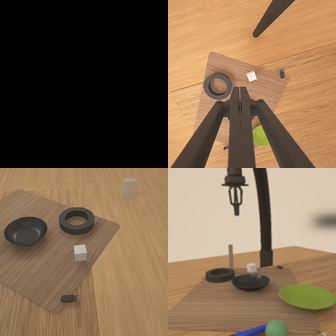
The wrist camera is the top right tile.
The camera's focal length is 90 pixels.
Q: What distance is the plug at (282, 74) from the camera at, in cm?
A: 39.1
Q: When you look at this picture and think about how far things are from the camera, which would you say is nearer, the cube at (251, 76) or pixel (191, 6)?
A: cube at (251, 76)
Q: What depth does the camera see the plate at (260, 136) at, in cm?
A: 48.6
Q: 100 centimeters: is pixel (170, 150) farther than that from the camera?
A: yes
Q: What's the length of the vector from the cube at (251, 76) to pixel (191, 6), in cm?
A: 126.3
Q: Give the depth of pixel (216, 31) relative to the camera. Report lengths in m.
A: 1.051
